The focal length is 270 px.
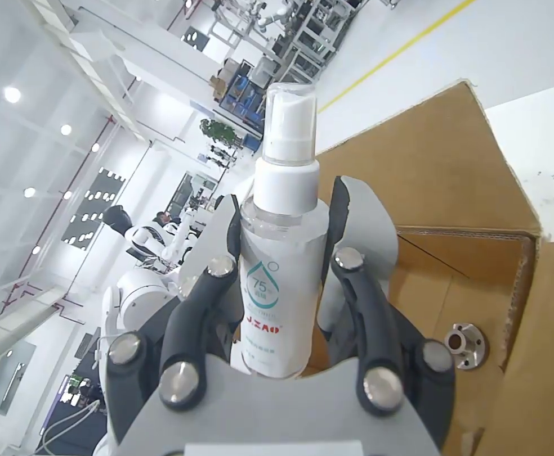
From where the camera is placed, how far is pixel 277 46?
16.053 feet

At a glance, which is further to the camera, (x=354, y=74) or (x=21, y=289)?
(x=21, y=289)

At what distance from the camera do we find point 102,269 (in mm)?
6308

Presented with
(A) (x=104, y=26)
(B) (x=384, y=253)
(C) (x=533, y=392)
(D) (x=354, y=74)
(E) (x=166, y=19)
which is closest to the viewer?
(B) (x=384, y=253)

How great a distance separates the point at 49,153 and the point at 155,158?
6.711 ft

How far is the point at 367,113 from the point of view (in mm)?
2300

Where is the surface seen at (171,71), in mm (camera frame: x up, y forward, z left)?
(2561, 4247, 1774)

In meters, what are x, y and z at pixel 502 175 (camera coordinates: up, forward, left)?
(0.033, 0.163, -0.147)

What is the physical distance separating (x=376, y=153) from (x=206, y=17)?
741.9 cm

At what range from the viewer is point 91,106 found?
17.180 ft

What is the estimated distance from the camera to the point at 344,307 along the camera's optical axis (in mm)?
86

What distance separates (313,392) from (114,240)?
7257 mm

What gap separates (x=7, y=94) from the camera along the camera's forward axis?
3.45 meters

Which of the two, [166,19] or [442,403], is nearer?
[442,403]

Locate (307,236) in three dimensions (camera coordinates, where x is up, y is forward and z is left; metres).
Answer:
(-0.004, 0.105, -0.011)

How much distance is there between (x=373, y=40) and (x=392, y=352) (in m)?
3.79

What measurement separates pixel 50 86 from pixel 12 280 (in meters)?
4.04

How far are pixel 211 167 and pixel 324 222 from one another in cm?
653.9

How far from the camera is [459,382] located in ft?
1.06

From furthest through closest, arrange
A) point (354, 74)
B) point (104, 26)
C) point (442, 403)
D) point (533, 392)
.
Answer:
point (104, 26) → point (354, 74) → point (533, 392) → point (442, 403)

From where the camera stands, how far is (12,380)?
527.4 centimetres

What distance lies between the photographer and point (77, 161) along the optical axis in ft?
18.91

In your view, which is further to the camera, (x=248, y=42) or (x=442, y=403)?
(x=248, y=42)
